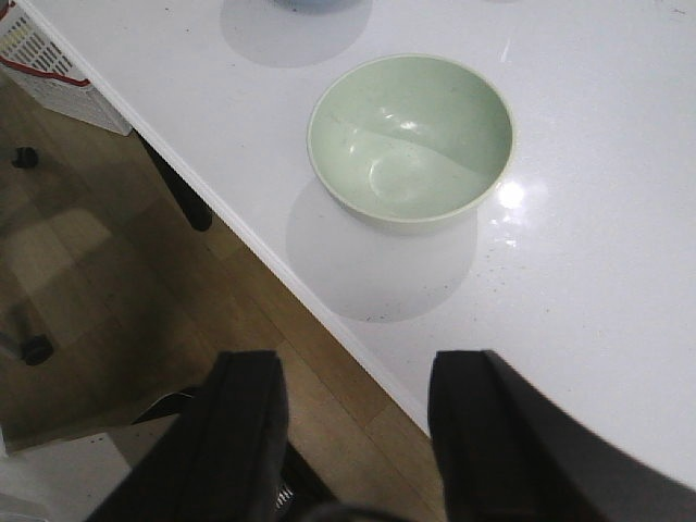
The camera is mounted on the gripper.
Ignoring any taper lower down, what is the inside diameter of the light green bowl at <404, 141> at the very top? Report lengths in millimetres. 122 millimetres
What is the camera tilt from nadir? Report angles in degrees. 24 deg
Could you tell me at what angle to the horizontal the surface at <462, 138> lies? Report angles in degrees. 56 deg
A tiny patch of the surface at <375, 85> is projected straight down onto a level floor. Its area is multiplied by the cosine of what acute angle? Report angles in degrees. 71 deg
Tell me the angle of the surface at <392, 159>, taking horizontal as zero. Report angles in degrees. 13 deg
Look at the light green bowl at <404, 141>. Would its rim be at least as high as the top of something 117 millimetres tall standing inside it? nope
